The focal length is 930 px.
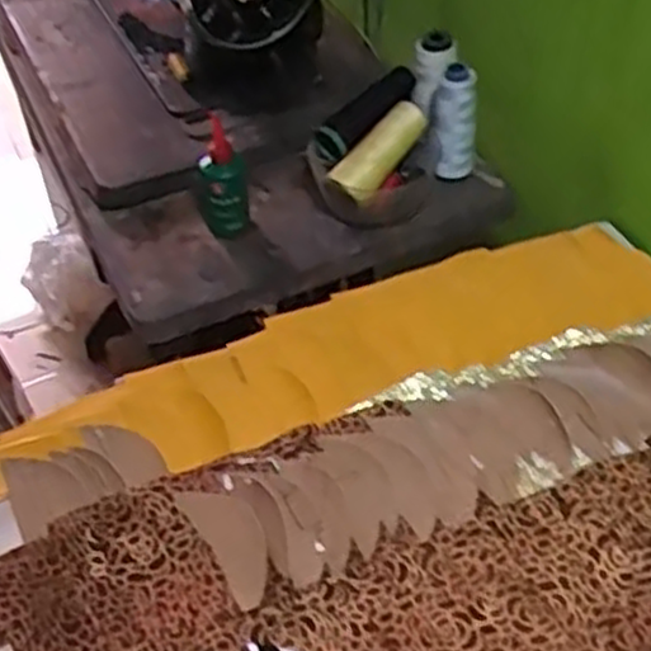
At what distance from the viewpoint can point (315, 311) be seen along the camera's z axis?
0.78m

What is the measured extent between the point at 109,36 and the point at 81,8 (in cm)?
9.5

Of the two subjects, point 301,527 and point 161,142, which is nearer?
point 301,527

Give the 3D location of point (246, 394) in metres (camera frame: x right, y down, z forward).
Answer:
(-0.061, 0.053, 0.720)

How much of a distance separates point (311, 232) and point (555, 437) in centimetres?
31.8

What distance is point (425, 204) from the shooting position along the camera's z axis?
88.9cm

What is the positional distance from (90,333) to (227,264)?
989mm

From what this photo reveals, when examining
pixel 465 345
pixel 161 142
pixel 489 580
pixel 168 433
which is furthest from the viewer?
pixel 161 142

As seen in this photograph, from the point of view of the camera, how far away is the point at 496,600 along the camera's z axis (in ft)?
1.99

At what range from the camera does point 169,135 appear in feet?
3.26

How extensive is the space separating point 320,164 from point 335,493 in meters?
0.35

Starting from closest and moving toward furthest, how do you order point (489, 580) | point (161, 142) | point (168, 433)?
1. point (489, 580)
2. point (168, 433)
3. point (161, 142)

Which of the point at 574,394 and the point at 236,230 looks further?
the point at 236,230

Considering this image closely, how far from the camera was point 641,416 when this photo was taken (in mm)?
700

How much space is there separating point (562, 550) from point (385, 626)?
0.13 meters

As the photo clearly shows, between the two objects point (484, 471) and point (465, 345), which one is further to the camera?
point (465, 345)

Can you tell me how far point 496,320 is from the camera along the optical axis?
0.81 metres

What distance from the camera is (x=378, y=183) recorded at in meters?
0.87

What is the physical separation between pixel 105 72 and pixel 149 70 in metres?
0.06

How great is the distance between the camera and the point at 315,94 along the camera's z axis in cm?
103.1

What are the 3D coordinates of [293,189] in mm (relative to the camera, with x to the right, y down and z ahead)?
(-32, -138, 941)

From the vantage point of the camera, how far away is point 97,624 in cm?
59.9

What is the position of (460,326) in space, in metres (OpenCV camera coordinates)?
(0.115, 0.001, 0.802)
